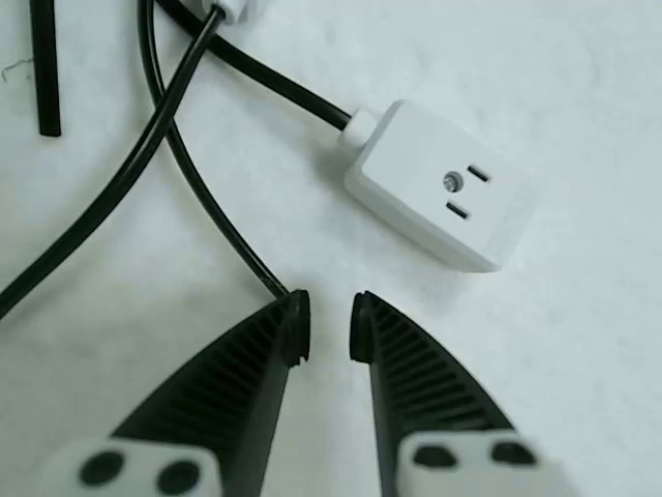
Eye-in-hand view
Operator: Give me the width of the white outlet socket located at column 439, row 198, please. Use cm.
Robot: 3.8 cm
